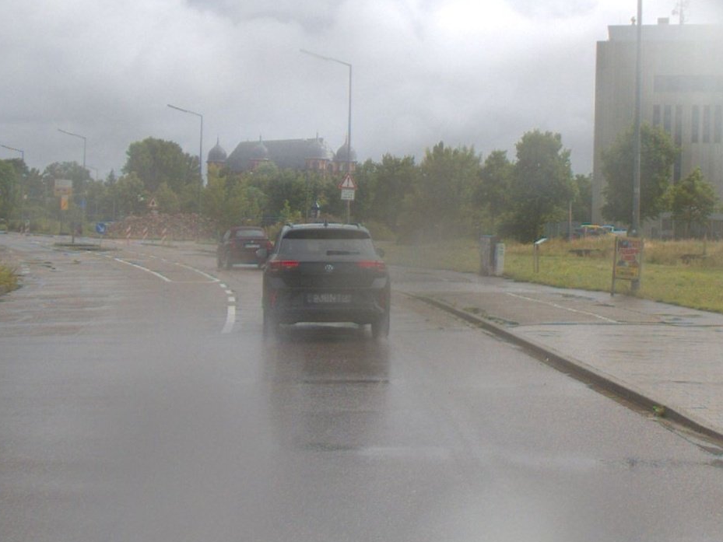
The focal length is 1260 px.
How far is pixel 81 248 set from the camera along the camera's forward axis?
65.8 metres

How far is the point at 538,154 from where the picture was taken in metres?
72.0

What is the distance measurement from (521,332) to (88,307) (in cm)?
1044

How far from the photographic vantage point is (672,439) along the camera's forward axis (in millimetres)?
9319

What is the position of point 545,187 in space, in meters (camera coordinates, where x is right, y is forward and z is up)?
(10.59, 71.79, 4.59)

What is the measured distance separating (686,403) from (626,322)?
8.55 metres

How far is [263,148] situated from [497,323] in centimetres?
3748

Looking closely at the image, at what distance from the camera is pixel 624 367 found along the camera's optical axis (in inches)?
516

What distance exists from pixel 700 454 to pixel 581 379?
4332 mm

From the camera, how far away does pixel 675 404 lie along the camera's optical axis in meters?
10.3

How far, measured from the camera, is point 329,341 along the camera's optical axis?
54.5 feet

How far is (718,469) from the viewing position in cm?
806

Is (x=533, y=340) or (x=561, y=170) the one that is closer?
(x=533, y=340)

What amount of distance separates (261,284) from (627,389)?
6.22m

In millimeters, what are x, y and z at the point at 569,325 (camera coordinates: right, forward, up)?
(3058, 18421, -763)

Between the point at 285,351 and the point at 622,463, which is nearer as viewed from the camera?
the point at 622,463

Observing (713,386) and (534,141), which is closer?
(713,386)

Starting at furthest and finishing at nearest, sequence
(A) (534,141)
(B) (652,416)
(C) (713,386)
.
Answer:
(A) (534,141)
(C) (713,386)
(B) (652,416)

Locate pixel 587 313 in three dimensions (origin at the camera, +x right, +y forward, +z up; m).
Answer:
(3.74, 20.70, -0.67)

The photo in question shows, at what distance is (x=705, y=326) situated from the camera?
18074mm

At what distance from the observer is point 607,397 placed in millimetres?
11513

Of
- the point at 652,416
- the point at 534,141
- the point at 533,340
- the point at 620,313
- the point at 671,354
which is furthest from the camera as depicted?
the point at 534,141

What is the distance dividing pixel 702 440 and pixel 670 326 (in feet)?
30.7
